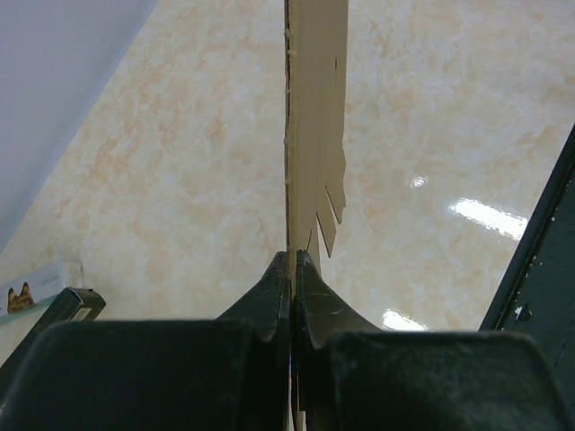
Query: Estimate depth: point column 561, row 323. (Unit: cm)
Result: 39.3cm
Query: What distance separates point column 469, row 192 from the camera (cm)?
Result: 45.0cm
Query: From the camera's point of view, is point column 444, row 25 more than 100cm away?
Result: no
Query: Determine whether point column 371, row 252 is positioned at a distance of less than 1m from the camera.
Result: yes
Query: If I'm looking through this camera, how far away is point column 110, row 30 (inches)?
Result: 24.0in
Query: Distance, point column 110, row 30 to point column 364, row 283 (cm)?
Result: 60.6cm
